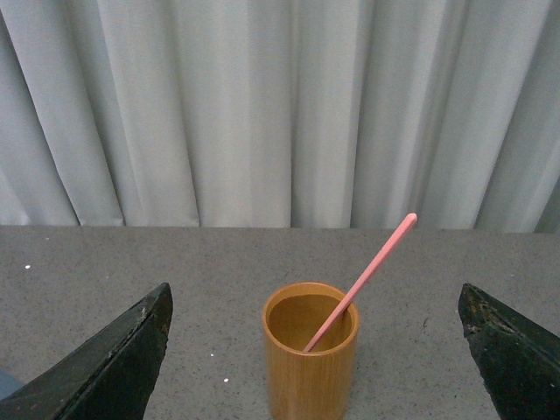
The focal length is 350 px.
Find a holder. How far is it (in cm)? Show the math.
Position in the image: (308, 373)
Edges: (265, 350), (353, 350)
Size in pixels = 353 - 265 = 88 px
Physical size: about 7.3 cm
Depth = focal length * physical size / size in pixels = 350 * 7.3 / 88 = 29.0 cm
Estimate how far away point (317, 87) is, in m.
0.547
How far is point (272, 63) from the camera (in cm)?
49.8
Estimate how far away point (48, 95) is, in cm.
50.6
